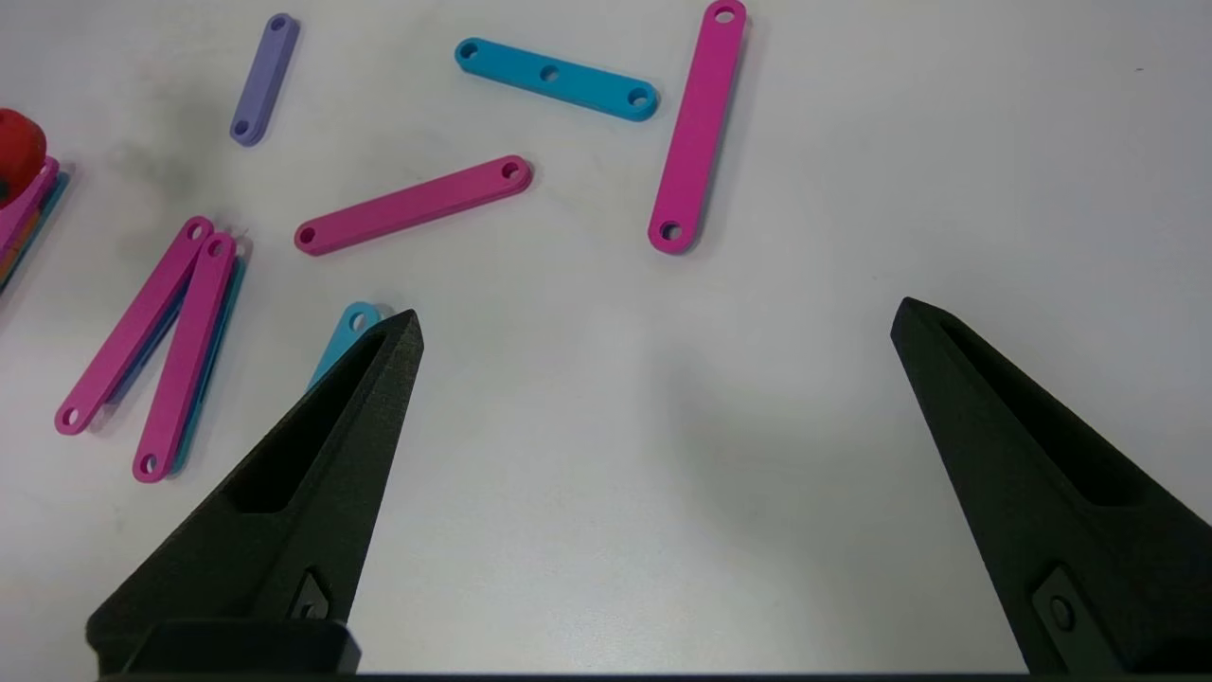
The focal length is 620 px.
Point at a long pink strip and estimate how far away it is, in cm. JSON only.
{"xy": [149, 306], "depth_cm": 32.0}
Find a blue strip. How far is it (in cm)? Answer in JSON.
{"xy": [603, 91], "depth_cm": 29.7}
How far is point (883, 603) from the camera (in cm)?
21.7
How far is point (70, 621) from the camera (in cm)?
29.0
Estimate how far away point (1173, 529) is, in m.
0.072
